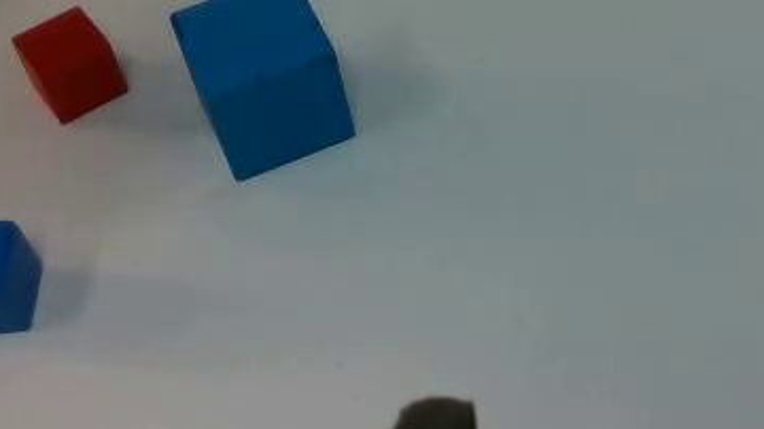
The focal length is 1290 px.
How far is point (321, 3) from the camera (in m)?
0.56
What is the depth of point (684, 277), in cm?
45.8
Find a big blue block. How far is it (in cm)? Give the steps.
Pixel: (259, 54)
Edges: (200, 99), (332, 48)
Span in pixels = sqrt((332 - 200)^2 + (99 - 48)^2) = 142 px
Real span: about 5.0 cm
Distance = focal length * real span / span in pixels = 1290 * 5.0 / 142 = 45.4 cm
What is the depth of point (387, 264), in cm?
46.6
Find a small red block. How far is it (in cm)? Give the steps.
Pixel: (71, 60)
Edges: (49, 19), (92, 106)
Span in pixels = sqrt((92 - 49)^2 + (106 - 19)^2) = 97 px
Real span: about 3.8 cm
Distance = focal length * real span / span in pixels = 1290 * 3.8 / 97 = 50.5 cm
